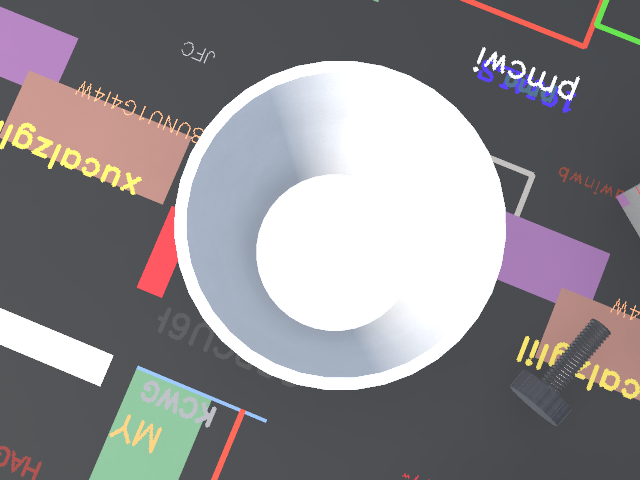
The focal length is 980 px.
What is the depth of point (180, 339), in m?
0.32
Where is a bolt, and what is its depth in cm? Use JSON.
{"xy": [559, 375], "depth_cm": 31.0}
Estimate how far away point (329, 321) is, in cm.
32.0
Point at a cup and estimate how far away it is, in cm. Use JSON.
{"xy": [340, 225], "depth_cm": 32.3}
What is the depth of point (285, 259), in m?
0.32
